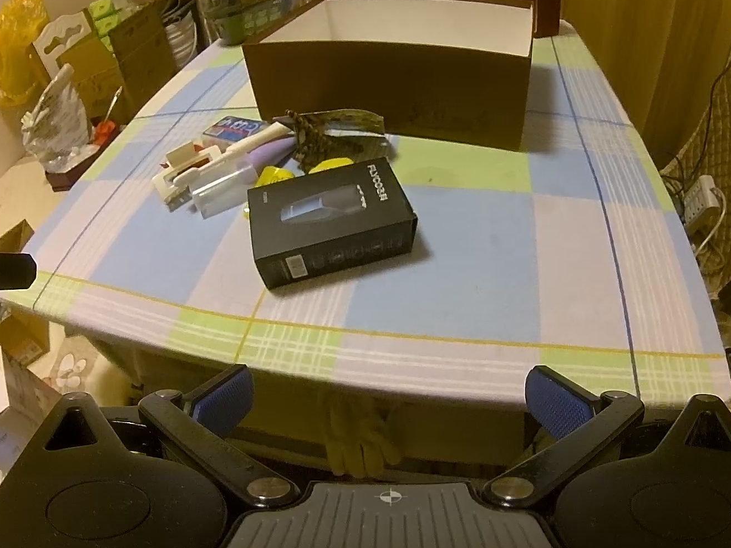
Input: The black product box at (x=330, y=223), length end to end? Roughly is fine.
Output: approximately 13 centimetres
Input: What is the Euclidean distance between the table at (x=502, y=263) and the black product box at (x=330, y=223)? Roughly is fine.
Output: approximately 14 centimetres
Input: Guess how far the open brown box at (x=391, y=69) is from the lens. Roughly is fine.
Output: approximately 41 centimetres
